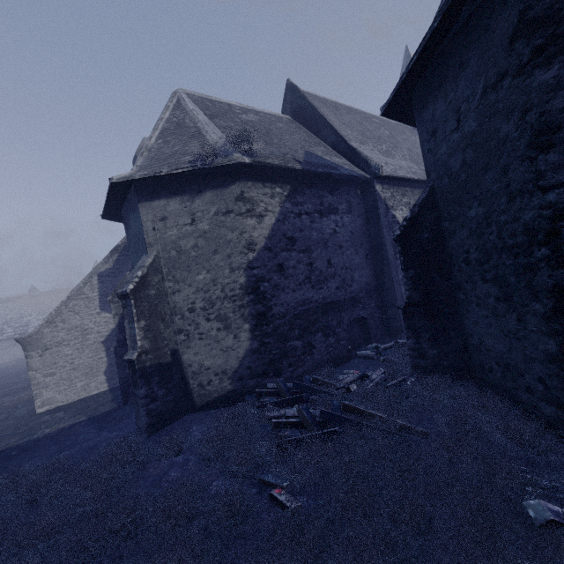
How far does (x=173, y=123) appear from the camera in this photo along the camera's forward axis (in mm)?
9898

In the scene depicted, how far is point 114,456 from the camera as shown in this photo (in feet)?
20.1

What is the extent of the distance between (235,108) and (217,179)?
567 centimetres

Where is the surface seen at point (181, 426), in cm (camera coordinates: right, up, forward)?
(-282, -408, 794)

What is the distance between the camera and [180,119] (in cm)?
998

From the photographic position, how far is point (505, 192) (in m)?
4.57

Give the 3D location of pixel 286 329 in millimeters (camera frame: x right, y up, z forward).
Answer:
(153, -1492, 8922)

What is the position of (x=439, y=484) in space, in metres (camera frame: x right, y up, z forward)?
(2.20, -2.83, 3.94)

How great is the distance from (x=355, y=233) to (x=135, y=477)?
10.3 meters

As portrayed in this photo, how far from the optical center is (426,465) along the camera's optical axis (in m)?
4.28

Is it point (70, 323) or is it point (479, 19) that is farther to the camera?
point (70, 323)

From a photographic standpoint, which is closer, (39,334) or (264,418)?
(264,418)

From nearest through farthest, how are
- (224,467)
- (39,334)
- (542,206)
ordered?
1. (542,206)
2. (224,467)
3. (39,334)

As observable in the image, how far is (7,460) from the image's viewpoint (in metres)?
7.99

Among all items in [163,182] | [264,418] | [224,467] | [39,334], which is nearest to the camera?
[224,467]

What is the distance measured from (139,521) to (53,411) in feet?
34.3

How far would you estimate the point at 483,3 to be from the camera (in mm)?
4281

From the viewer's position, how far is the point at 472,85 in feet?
15.8

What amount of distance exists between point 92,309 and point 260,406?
10.6m

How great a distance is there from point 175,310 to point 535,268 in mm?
8462

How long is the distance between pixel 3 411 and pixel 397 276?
61.9ft

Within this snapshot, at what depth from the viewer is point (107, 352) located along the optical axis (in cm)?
1365

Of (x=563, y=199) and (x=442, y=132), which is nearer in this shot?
(x=563, y=199)
